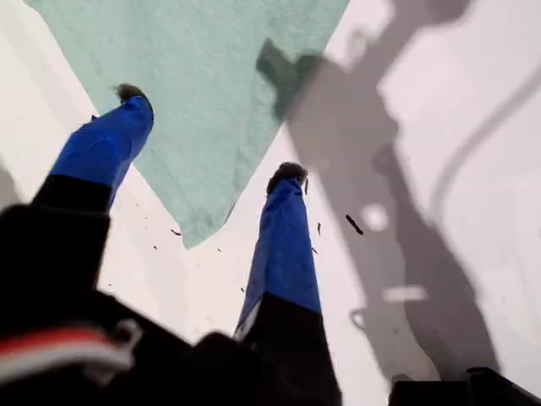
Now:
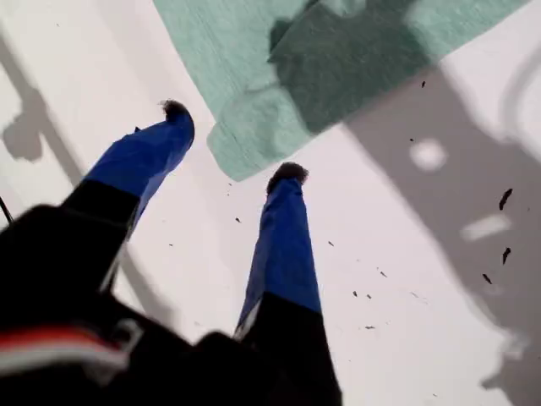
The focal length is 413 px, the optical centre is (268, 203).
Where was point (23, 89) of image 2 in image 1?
out of view
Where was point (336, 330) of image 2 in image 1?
[232, 317]
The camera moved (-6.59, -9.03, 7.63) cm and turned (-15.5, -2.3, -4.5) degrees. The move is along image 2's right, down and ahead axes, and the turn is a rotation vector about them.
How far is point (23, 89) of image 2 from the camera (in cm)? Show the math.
Match in image 1: out of view, so can't triangulate
Depth: about 34.9 cm
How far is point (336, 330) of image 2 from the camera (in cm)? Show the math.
Match in image 1: (232, 317)
Lens distortion: small
With the camera's turn undone = (232, 317) rotated by (15.5, 2.3, 4.5) degrees = (246, 200)
Shift in y = 200 - 330 = -130 px
Pixels from centre = 200 - 203 = -3 px
Depth = (focal length * move down - pixels from centre * move ahead) / shift = (413 * (-9.03) - (-3) * 7.63) / (-130) = (-3729.39 - (-22.89)) / (-130) = -3706.5 / (-130) = 28.5 cm
